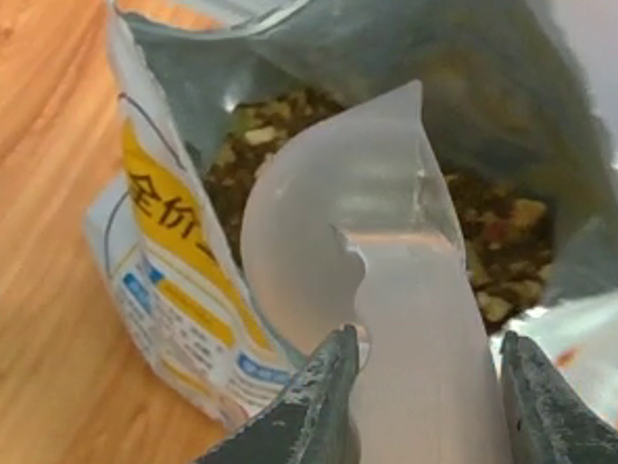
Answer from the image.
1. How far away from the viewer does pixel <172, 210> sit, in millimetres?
Somewhere near 349 mm.
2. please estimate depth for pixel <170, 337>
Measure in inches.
15.3 in from the camera.
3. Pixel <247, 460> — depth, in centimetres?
Roughly 9.4 cm.
